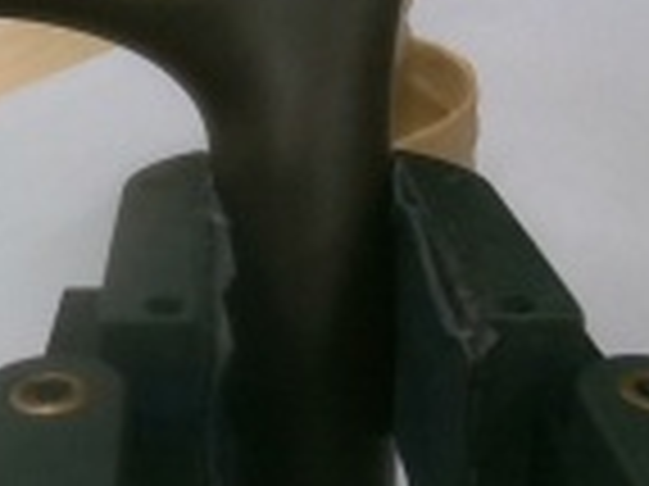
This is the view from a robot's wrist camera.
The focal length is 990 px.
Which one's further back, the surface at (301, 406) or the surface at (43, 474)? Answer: surface at (301, 406)
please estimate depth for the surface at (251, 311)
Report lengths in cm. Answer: 8.6
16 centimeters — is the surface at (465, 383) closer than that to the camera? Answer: yes
